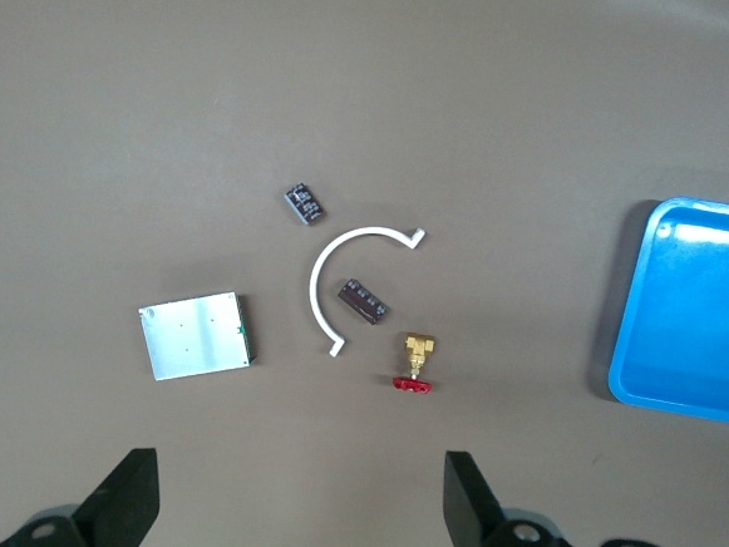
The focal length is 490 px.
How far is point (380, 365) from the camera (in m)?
0.660
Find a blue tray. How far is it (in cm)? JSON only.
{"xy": [671, 350], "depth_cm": 63.1}
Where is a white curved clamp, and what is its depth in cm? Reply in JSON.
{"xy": [379, 231], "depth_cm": 62.2}
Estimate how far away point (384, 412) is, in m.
0.668
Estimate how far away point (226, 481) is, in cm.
69.5
